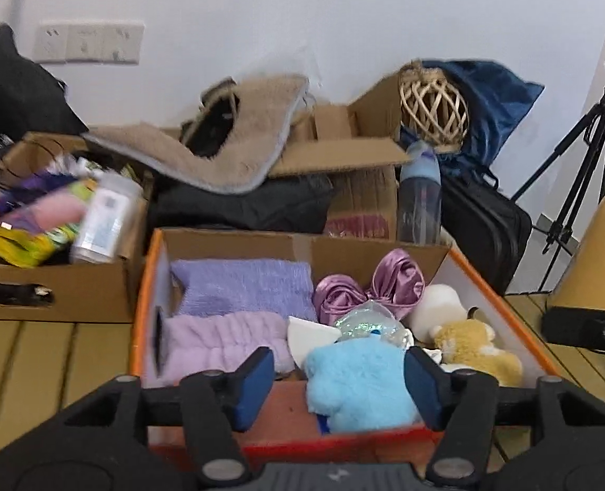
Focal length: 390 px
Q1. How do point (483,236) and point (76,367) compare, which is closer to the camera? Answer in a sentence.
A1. That's point (76,367).

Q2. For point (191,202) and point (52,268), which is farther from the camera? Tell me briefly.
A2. Looks like point (191,202).

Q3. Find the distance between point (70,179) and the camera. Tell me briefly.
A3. Depth: 436 mm.

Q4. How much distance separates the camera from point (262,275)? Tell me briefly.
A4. Close to 371 mm.

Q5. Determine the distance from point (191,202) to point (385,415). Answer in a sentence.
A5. My estimate is 305 mm.

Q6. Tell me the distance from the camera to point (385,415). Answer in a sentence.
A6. Point (385,415) sits about 234 mm away.

